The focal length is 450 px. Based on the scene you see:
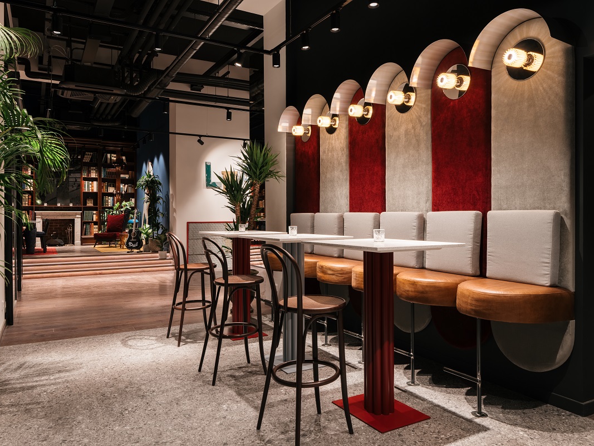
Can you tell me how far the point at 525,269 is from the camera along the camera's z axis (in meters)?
2.91

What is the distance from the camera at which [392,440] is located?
2292mm

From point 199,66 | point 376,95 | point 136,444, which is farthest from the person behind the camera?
point 199,66

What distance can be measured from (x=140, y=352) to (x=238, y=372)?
104 centimetres

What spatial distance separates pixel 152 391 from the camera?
2921 mm

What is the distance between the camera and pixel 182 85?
10.7m

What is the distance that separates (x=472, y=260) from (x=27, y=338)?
13.4ft

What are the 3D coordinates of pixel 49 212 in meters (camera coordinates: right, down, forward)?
(-7.84, -0.33, 13.89)

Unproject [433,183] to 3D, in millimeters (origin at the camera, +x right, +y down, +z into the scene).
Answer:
(1168, -342, 3851)

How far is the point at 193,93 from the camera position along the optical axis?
10.0 meters

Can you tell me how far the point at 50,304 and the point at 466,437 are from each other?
18.3 ft

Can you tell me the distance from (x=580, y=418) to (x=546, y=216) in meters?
1.19

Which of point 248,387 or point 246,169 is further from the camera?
point 246,169

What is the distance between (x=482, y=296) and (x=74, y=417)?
247 centimetres

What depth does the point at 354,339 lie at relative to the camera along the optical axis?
427 cm

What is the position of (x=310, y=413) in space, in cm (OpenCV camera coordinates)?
(8, 111, 259)

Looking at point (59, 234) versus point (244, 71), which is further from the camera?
point (59, 234)

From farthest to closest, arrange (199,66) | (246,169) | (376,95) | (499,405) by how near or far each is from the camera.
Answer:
(199,66), (246,169), (376,95), (499,405)

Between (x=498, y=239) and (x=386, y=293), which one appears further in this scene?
(x=498, y=239)

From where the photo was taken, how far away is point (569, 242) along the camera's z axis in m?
2.77

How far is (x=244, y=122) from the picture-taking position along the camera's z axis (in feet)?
37.5

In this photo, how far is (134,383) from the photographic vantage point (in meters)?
3.05

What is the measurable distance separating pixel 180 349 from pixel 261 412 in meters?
1.69
